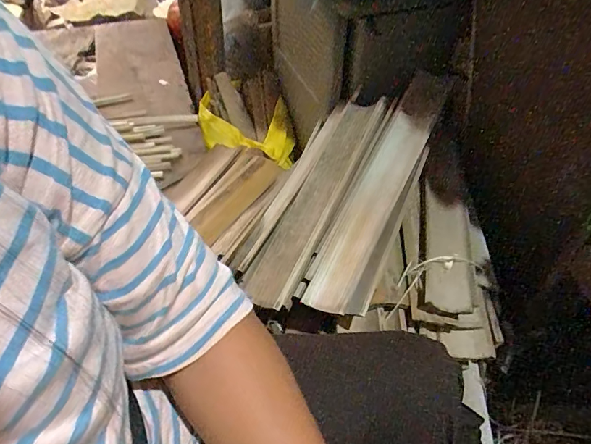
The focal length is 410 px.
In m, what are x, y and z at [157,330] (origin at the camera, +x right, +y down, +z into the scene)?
(-0.094, 0.074, 0.276)

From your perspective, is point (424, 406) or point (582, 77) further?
point (424, 406)

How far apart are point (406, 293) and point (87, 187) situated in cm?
46.5

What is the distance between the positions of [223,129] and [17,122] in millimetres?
889

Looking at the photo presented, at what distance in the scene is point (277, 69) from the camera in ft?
3.742

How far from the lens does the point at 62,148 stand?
21.8 cm

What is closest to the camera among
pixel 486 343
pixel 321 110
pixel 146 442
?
pixel 146 442

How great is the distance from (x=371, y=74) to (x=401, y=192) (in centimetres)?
31.7

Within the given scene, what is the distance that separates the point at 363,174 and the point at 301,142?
51.5 centimetres

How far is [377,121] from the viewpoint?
735 mm

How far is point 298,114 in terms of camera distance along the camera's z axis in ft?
3.693

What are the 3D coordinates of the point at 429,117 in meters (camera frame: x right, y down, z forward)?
(0.217, -0.168, 0.679)

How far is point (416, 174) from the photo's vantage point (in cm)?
66.0

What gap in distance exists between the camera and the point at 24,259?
0.182m

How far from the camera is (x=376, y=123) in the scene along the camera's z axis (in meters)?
0.733

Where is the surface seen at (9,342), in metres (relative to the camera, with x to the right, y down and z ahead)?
(-0.119, 0.051, 0.169)

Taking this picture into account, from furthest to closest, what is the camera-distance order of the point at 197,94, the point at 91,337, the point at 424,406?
1. the point at 197,94
2. the point at 424,406
3. the point at 91,337

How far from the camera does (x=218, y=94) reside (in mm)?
1112

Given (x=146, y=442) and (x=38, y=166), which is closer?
(x=38, y=166)

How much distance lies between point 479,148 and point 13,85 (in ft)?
1.906

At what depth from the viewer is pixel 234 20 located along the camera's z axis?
1.218 metres

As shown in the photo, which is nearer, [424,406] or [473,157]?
[424,406]

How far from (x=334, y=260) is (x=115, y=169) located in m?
0.400
